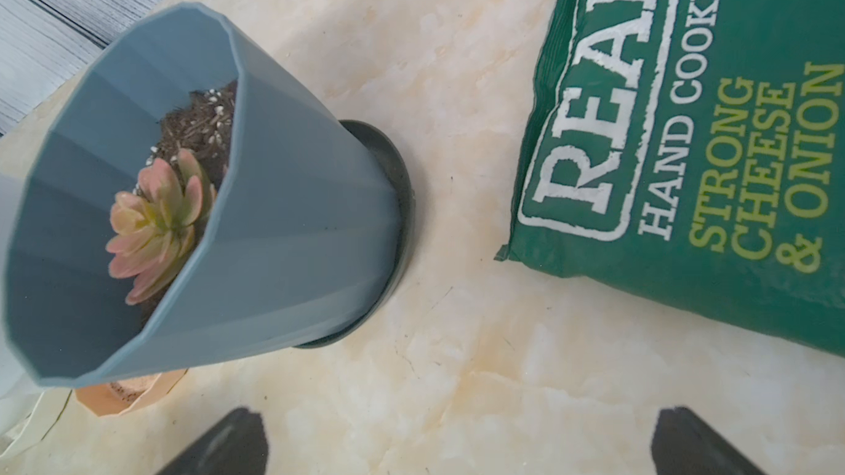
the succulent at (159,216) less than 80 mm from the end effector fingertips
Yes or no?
No
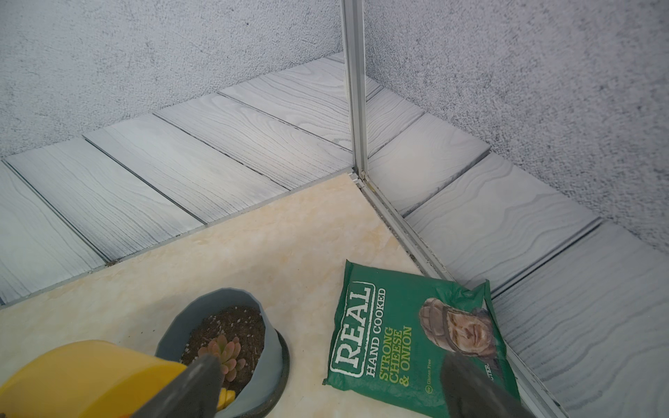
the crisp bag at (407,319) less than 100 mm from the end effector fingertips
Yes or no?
No
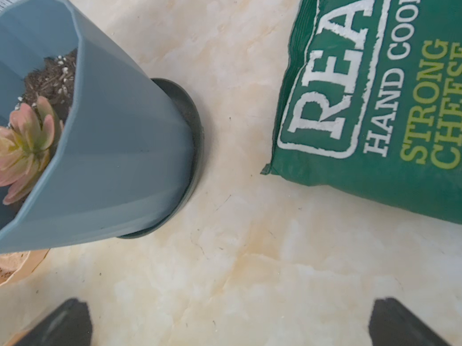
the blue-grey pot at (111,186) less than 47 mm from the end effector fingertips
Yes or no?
No
